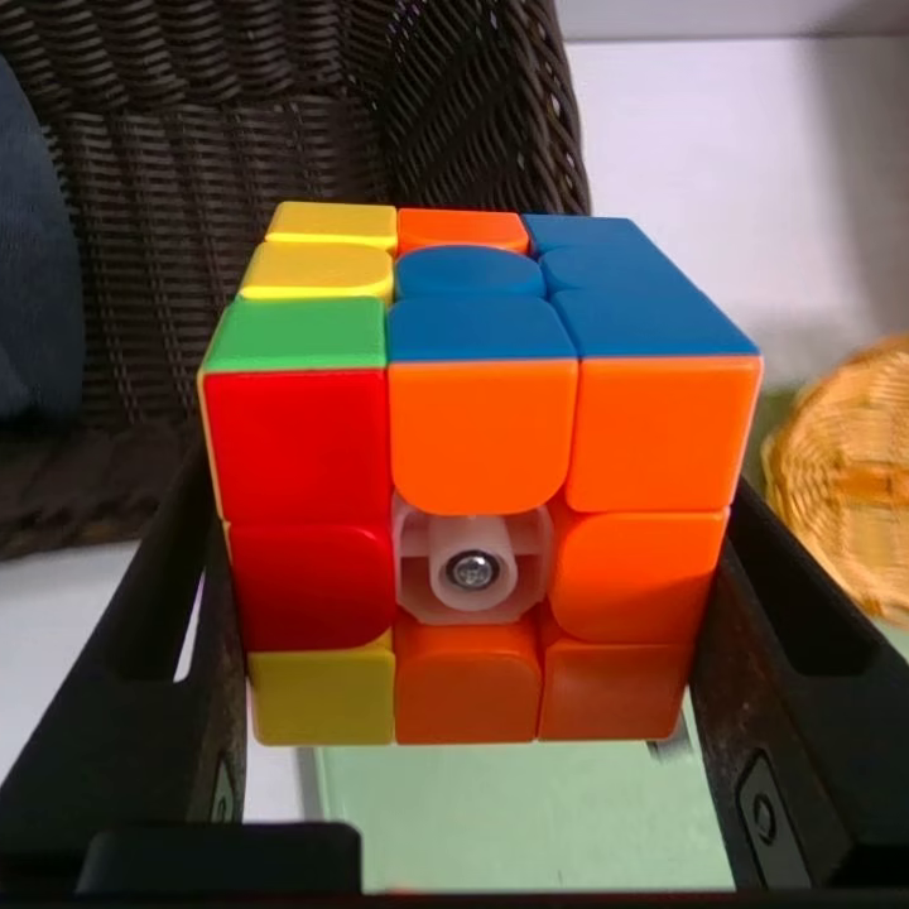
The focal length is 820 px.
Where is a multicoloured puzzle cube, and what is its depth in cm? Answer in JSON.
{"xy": [482, 376], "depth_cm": 8.8}
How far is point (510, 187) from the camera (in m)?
0.26
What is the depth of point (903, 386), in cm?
32.7
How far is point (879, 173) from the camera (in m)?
0.38
